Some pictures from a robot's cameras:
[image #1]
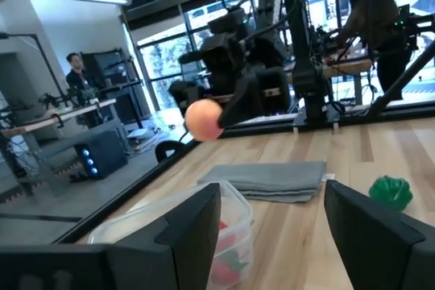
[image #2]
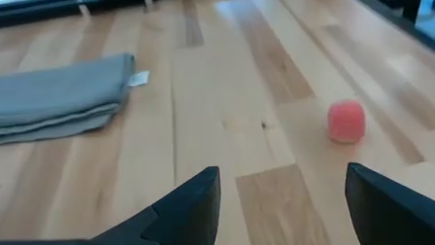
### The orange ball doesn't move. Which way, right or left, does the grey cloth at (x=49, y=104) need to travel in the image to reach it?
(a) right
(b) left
a

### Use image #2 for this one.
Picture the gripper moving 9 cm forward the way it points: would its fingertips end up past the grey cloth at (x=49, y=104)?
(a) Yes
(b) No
b

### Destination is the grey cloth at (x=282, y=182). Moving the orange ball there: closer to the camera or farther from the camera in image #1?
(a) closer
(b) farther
b

